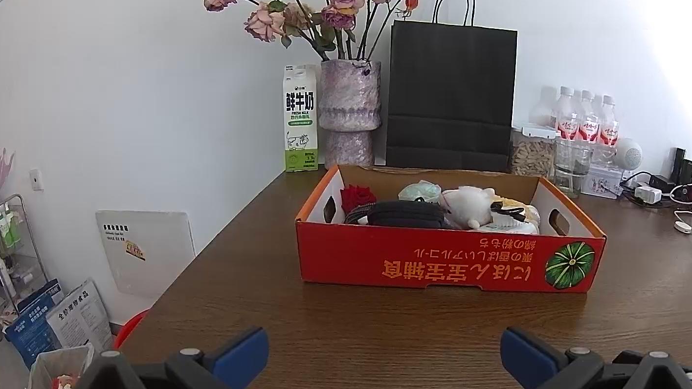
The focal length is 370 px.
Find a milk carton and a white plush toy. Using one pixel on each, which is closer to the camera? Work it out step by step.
Milk carton: pixel (300, 85), depth: about 70.4 cm
White plush toy: pixel (468, 205), depth: about 41.1 cm
Compare the depths: 41.1 < 70.4
Closer to the camera: white plush toy
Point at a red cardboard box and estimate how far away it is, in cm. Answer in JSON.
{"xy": [558, 259], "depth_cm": 34.8}
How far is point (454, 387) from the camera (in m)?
0.26
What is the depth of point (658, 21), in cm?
62.8
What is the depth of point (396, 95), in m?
0.69
